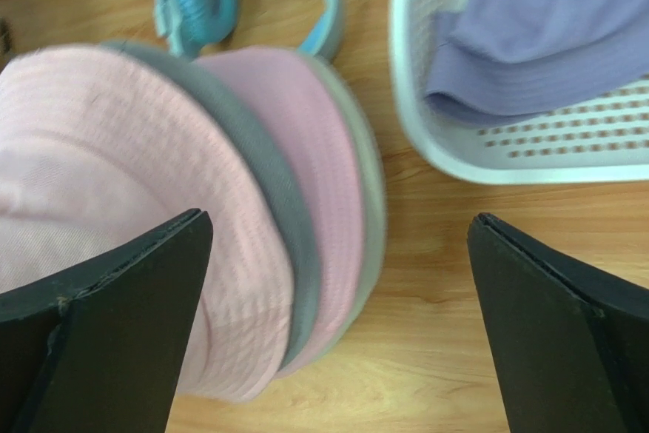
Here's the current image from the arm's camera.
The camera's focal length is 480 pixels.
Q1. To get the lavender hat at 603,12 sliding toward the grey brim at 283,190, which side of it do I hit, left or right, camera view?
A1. right

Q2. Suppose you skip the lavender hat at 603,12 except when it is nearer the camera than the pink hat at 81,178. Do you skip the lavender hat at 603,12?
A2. yes

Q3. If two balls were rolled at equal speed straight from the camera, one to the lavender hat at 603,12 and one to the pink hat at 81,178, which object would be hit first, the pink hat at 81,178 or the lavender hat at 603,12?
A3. the pink hat

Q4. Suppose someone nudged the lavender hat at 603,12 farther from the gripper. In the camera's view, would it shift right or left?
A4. right

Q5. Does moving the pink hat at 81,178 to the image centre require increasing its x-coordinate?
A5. yes

